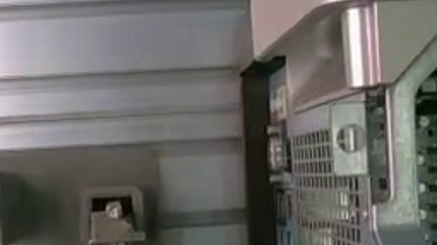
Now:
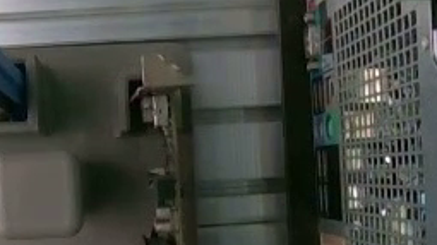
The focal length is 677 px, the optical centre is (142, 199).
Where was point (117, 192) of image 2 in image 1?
out of view
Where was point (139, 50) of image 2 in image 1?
[106, 156]
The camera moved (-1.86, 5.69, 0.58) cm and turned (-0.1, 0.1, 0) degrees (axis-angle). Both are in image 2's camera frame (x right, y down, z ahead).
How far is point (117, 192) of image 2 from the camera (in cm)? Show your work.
Match in image 1: out of view, so can't triangulate
Depth by eye ≈ 36.7 cm
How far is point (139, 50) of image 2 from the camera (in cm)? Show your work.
Match in image 1: (106, 156)
Lens distortion: small
Without the rotation = (106, 156) rotated by (0.1, -0.1, 0) degrees = (105, 155)
Parallax in y = 155 - 50 = 105 px
Pixels from centre = 155 - 199 = -44 px
Depth = (focal length × move down - pixels from centre × move ahead) / parallax = (677 × 5.69 - (-44) × 0.58) / 105 = (3852.13 - (-25.52)) / 105 = 3877.65 / 105 = 36.9 cm
